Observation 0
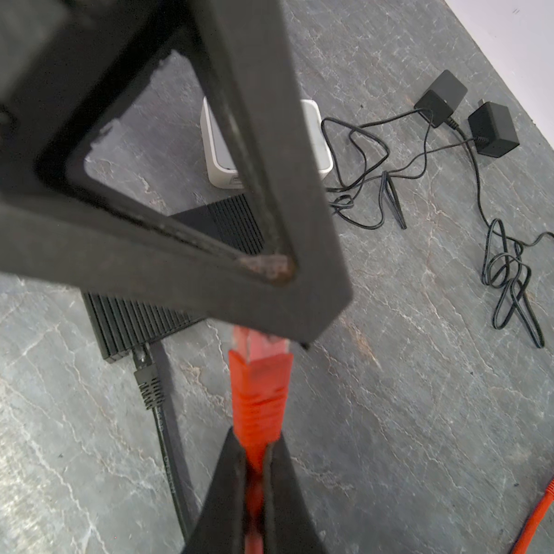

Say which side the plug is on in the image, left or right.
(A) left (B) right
(B) right
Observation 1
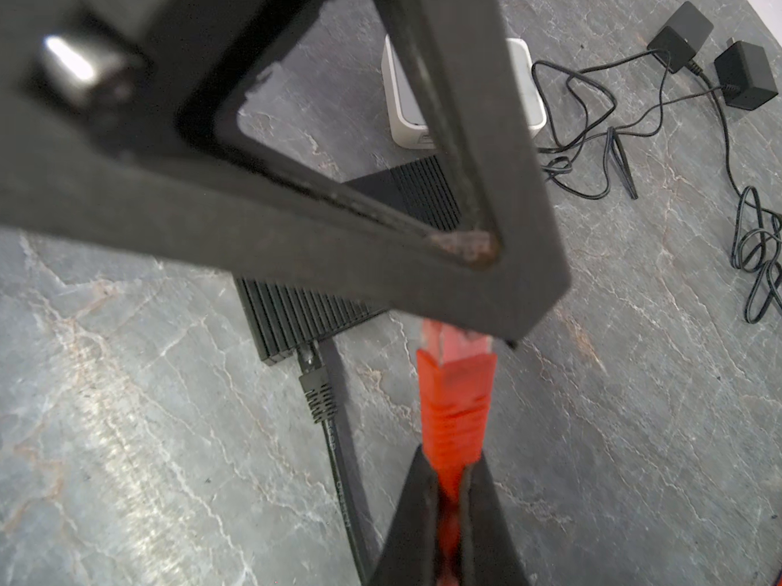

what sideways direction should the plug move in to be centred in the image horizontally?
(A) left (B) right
(A) left
